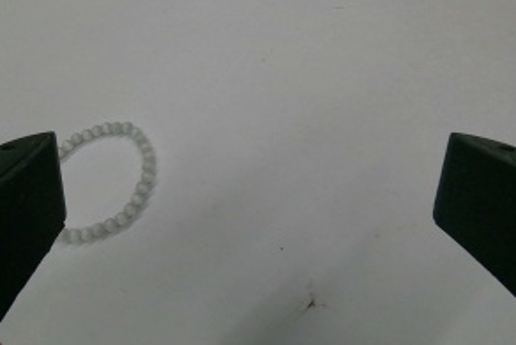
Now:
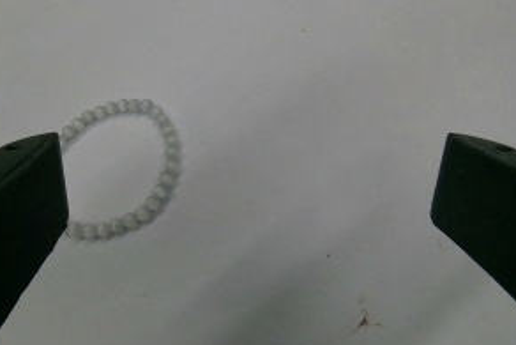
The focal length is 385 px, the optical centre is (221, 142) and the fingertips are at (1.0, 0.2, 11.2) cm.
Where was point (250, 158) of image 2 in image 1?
[216, 168]
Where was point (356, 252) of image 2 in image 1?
[309, 246]
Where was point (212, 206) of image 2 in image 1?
[183, 210]
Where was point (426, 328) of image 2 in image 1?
[365, 306]
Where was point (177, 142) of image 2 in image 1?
[153, 157]
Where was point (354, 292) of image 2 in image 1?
[303, 279]
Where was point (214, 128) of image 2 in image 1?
[186, 144]
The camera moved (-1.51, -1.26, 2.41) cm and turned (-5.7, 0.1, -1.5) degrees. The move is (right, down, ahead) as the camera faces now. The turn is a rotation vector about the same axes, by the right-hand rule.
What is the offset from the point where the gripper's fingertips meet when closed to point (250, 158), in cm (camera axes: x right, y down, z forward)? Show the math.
In image 1: (216, 168)
Lens distortion: small
Without the rotation = (216, 168) rotated by (5.7, -0.1, 1.5) degrees = (215, 130)
Disparity in x = 215 − 250 = -35 px
Pixels from centre = 215 − 221 = -6 px
Depth = (focal length × move right − pixels from centre × move ahead) ÷ disparity = (385 × (-1.51) − (-6) × 2.41) ÷ (-35) = (-581.35 − (-14.46)) ÷ (-35) = -566.89 ÷ (-35) = 16.2 cm
Right of the camera = (x − centre x) × depth ÷ focal length = (250 − 221) × 16.2 ÷ 385 = 1.2 cm
Down from the camera = (y − centre y) × depth ÷ focal length = (158 − 142) × 16.2 ÷ 385 = 0.7 cm
From the fingertips = (right, down, depth) − fingertips = (1.2, 0.7, 16.2) − (1.0, 0.2, 11.2) = (0.2, 0.5, 5.0) cm
Between the fingers? no
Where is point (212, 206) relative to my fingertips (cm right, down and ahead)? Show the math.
In image 1: (183, 210)
Lens distortion: small
Without the rotation = (183, 210) rotated by (5.7, -0.1, 1.5) degrees = (182, 170)
Disparity in y = 170 − 206 = -36 px
Pixels from centre = 170 − 142 = 28 px
Depth = (focal length × move down − pixels from centre × move ahead) ÷ disparity = (385 × (-1.26) − 28 × 2.41) ÷ (-36) = (-485.1 − 67.48) ÷ (-36) = -552.58 ÷ (-36) = 15.3 cm
Right of the camera = (x − centre x) × depth ÷ focal length = (212 − 221) × 15.3 ÷ 385 = -0.4 cm
Down from the camera = (y − centre y) × depth ÷ focal length = (206 − 142) × 15.3 ÷ 385 = 2.5 cm
From the fingertips = (right, down, depth) − fingertips = (-0.4, 2.5, 15.3) − (1.0, 0.2, 11.2) = (-1.4, 2.3, 4.1) cm
Between the fingers? no
